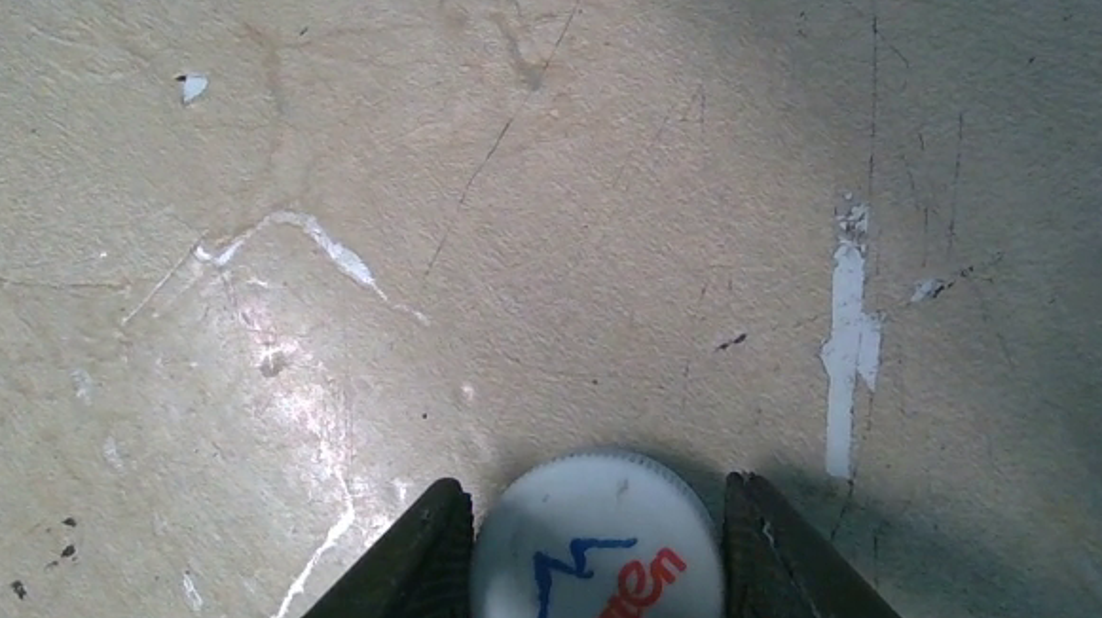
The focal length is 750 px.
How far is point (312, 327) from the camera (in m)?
0.11
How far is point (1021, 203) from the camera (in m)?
0.10
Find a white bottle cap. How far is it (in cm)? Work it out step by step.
Position in the image: (598, 565)
Opposite edges: (471, 585), (723, 585)
Size in pixels = 723 − 471 = 252 px
Actual size ≈ 3.1 cm
Depth = focal length × actual size ÷ size in pixels = 750 × 3.1 ÷ 252 = 9.2 cm
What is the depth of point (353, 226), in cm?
11.4
